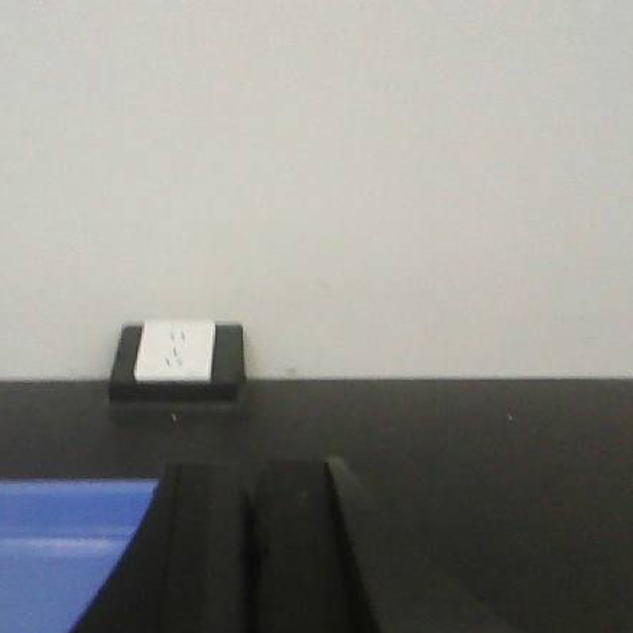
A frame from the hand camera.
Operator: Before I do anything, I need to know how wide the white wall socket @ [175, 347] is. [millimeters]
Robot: 85
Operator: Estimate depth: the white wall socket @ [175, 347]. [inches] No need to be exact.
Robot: 32
